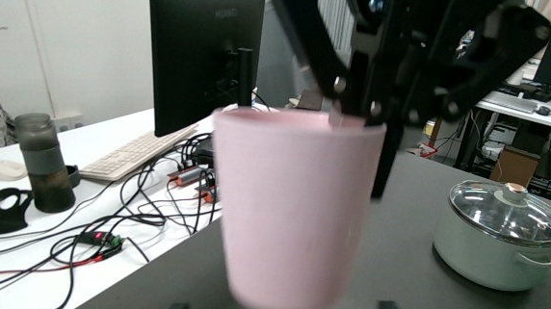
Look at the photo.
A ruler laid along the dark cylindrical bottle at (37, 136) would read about 220 millimetres.
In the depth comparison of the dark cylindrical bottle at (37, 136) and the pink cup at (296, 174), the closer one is the pink cup.
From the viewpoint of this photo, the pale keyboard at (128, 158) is 1043 millimetres away.
